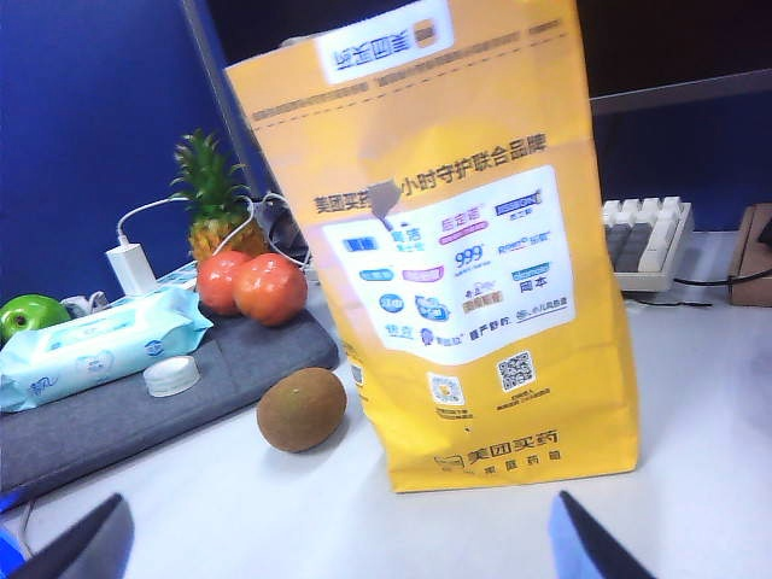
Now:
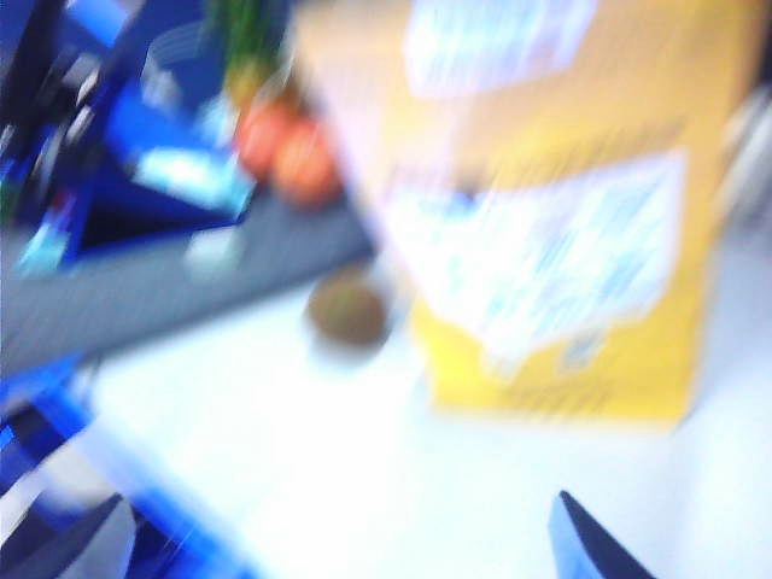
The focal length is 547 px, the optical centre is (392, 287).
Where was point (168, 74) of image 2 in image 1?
[136, 247]
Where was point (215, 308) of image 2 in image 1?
[164, 429]
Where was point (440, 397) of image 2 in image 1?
[395, 473]
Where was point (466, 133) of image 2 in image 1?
[370, 149]
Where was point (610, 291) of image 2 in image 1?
[525, 301]
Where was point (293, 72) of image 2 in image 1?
[250, 229]
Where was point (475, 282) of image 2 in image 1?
[404, 308]
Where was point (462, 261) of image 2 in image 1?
[388, 285]
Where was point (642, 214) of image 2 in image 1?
[531, 217]
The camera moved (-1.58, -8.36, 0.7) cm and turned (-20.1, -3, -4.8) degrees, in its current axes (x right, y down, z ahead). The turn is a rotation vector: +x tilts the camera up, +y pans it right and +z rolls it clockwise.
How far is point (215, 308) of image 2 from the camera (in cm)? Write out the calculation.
Same point in image 1: (164, 429)
Lens distortion: small
Corrected for the turn = (164, 429) rotated by (20.1, 3, 4.8) degrees = (199, 216)
Shift in y = 216 - 308 = -92 px
Pixels from centre = 216 - 287 = -71 px
Depth = (focal length · move down - pixels from centre · move ahead) / shift = (547 · (-8.36) - (-71) · 0.7) / (-92) = (-4572.92 - (-49.7)) / (-92) = -4523.22 / (-92) = 49.2 cm
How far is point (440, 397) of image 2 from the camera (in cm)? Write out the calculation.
Same point in image 1: (395, 473)
Lens distortion: small
Corrected for the turn = (395, 473) rotated by (20.1, 3, 4.8) degrees = (416, 275)
Shift in y = 275 - 397 = -122 px
Pixels from centre = 275 - 287 = -12 px
Depth = (focal length · move down - pixels from centre · move ahead) / shift = (547 · (-8.36) - (-12) · 0.7) / (-122) = (-4572.92 - (-8.4)) / (-122) = -4564.52 / (-122) = 37.4 cm
